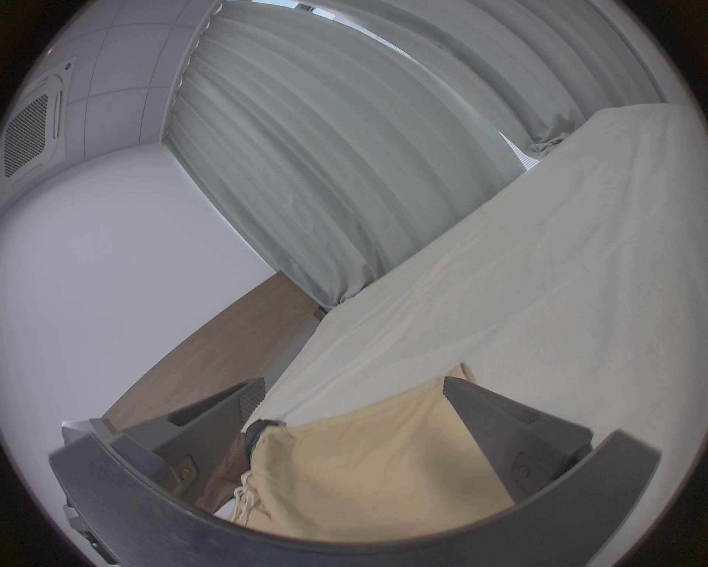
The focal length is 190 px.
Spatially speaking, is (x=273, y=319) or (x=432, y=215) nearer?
(x=432, y=215)

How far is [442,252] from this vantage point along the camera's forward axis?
637mm

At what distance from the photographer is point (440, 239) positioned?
0.776 metres

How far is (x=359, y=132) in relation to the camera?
73.8 centimetres

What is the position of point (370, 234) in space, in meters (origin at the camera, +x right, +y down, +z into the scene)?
(0.092, -0.269, 1.012)

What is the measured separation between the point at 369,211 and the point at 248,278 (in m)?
0.925

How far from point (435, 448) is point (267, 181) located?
4.479ft

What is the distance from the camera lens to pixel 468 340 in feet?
0.819

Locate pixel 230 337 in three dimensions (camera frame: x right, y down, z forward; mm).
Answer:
(-665, 288, 903)

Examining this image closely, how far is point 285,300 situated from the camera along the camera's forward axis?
124.5cm

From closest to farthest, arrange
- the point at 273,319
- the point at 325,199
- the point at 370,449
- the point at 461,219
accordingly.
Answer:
the point at 370,449 → the point at 461,219 → the point at 325,199 → the point at 273,319

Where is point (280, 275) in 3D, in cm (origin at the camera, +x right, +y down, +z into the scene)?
(-52.2, -5.9, 131.7)

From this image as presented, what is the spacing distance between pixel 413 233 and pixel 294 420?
91.2 cm

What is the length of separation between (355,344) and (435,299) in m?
0.274

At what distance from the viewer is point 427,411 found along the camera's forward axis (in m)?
0.206

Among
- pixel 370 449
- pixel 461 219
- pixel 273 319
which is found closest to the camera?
pixel 370 449

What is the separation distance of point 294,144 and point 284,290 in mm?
909

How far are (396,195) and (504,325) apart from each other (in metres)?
0.789

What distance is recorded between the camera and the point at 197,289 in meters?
0.958

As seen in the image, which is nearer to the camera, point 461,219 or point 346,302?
point 461,219

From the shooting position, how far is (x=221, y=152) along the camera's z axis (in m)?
1.038

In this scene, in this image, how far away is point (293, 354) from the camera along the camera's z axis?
1085mm

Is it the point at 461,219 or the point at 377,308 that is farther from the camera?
the point at 461,219
